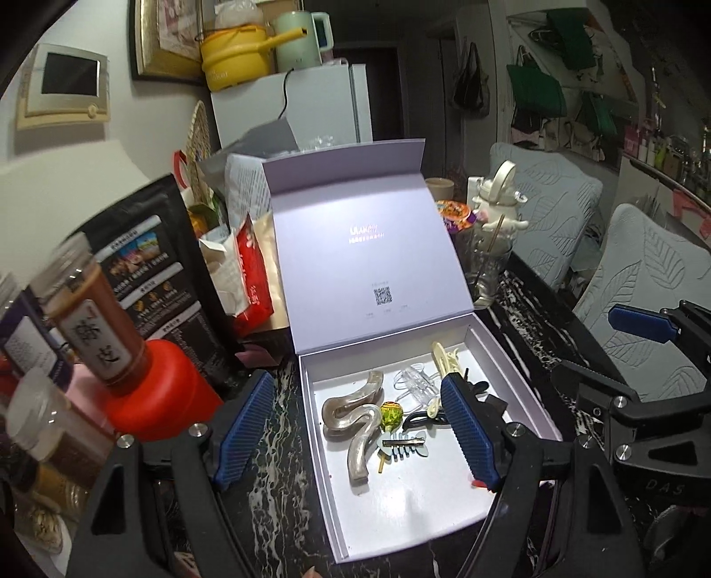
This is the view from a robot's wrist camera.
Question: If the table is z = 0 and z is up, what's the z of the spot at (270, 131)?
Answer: 27.9 centimeters.

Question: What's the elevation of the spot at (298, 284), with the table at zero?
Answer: 10.9 centimeters.

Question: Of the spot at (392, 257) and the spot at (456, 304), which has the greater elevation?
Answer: The spot at (392, 257).

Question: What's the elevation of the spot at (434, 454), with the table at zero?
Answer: 0.0 centimeters.

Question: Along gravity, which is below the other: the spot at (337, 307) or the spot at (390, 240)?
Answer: The spot at (337, 307).

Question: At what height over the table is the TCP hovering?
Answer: 17.9 centimeters.

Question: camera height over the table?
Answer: 28.8 centimeters.

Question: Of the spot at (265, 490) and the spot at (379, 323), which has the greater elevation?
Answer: The spot at (379, 323).

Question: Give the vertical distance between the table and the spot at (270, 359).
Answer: 2.4 centimeters.

